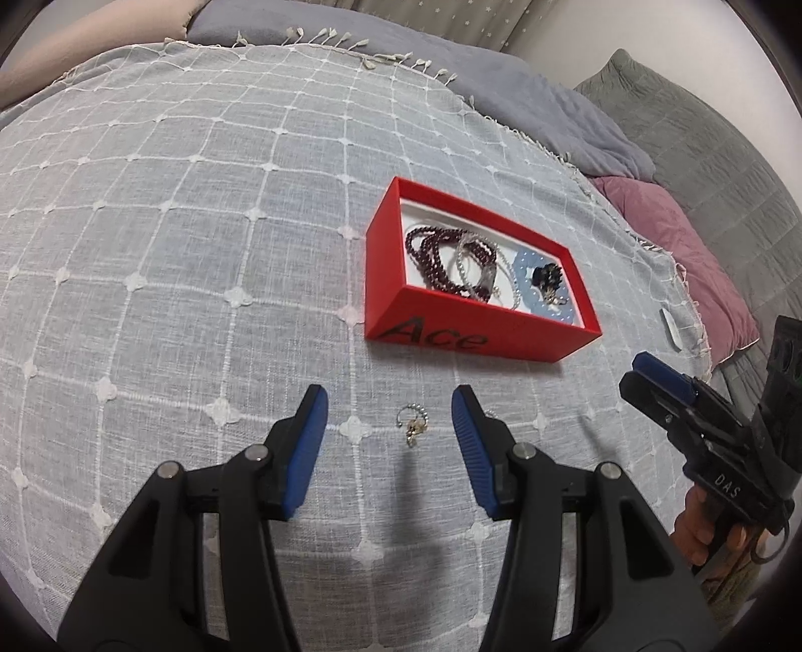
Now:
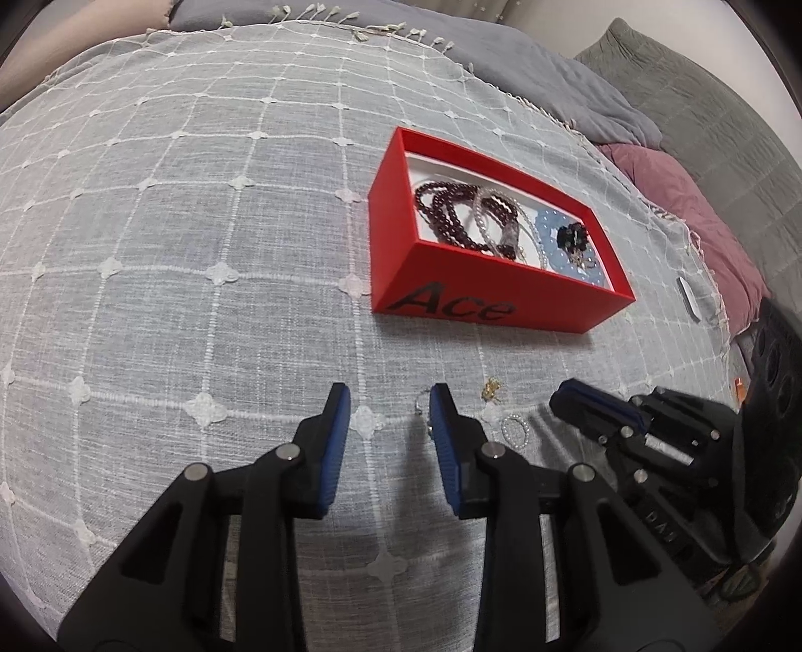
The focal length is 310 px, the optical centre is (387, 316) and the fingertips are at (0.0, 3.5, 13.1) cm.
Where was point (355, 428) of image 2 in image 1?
[346, 434]
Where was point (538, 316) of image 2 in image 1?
[510, 347]
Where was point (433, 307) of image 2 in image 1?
[416, 337]
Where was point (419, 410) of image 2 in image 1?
[400, 422]
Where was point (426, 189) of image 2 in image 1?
[416, 233]
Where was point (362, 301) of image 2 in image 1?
[356, 328]
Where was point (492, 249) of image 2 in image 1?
[469, 289]
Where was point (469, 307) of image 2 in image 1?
[448, 337]
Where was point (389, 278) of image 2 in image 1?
[380, 312]
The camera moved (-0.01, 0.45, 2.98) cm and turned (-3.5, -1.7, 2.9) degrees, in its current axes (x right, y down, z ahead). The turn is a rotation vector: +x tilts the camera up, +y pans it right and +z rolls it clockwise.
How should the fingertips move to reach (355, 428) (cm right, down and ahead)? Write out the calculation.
In image 1: (346, 434)
Lens distortion: too large to triangulate
Depth ~ 13.1 cm
Right of the camera ~ -1.4 cm
Down from the camera ~ 5.0 cm
From the fingertips = (right, down, depth) - fingertips = (-1.4, 5.0, 13.1) - (0.0, 3.5, 13.1) = (-1.4, 1.5, 0.0) cm
Between the fingers? maybe
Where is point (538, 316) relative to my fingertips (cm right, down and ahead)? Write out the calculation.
In image 1: (510, 347)
Lens distortion: too large to triangulate
Depth ~ 17.7 cm
Right of the camera ~ 9.4 cm
Down from the camera ~ 0.0 cm
From the fingertips = (right, down, depth) - fingertips = (9.4, 0.0, 17.7) - (0.0, 3.5, 13.1) = (9.4, -3.5, 4.6) cm
Between the fingers? no
